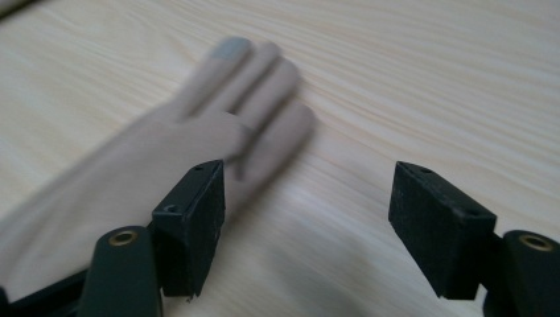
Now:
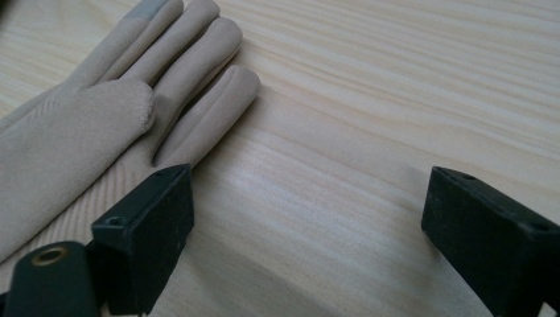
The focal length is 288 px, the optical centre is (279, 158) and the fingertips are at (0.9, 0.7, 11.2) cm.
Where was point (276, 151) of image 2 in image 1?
[325, 173]
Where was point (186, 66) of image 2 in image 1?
[259, 101]
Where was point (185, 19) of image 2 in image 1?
[256, 60]
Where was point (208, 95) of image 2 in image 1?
[275, 126]
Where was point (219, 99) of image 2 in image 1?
[283, 129]
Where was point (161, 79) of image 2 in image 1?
[238, 110]
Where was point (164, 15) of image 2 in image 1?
[238, 55]
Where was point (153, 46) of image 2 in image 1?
[232, 82]
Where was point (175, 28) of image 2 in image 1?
[248, 68]
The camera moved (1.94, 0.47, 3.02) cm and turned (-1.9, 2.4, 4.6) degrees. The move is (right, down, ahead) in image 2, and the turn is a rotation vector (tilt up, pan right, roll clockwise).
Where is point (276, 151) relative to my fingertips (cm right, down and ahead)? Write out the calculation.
In image 1: (325, 173)
Lens distortion: small
With the camera's turn undone = (325, 173) rotated by (1.9, -2.4, -4.6) degrees = (313, 160)
Disparity in x = 313 - 276 = 37 px
Pixels from centre = 313 - 279 = 34 px
Depth = (focal length × move right - pixels from centre × move ahead) / disparity = (288 × 1.94 - 34 × 3.02) / 37 = (558.72 - 102.68) / 37 = 456.04 / 37 = 12.3 cm
Right of the camera = (x - centre x) × depth / focal length = (276 - 279) × 12.3 / 288 = -0.1 cm
Down from the camera = (y - centre y) × depth / focal length = (151 - 158) × 12.3 / 288 = -0.3 cm
Offset = (right, down, depth) - fingertips = (-0.1, -0.3, 12.3) - (0.9, 0.7, 11.2) = (-1.0, -1.0, 1.1) cm
Between the fingers? maybe
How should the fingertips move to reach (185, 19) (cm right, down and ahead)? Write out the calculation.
In image 1: (256, 60)
Lens distortion: small
With the camera's turn undone = (256, 60) rotated by (1.9, -2.4, -4.6) degrees = (235, 51)
Disparity in x = 235 - 185 = 50 px
Pixels from centre = 235 - 279 = -44 px
Depth = (focal length × move right - pixels from centre × move ahead) / disparity = (288 × 1.94 - (-44) × 3.02) / 50 = (558.72 - (-132.88)) / 50 = 691.6 / 50 = 13.8 cm
Right of the camera = (x - centre x) × depth / focal length = (185 - 279) × 13.8 / 288 = -4.5 cm
Down from the camera = (y - centre y) × depth / focal length = (19 - 158) × 13.8 / 288 = -6.7 cm
Offset = (right, down, depth) - fingertips = (-4.5, -6.7, 13.8) - (0.9, 0.7, 11.2) = (-5.4, -7.4, 2.6) cm
Between the fingers? no
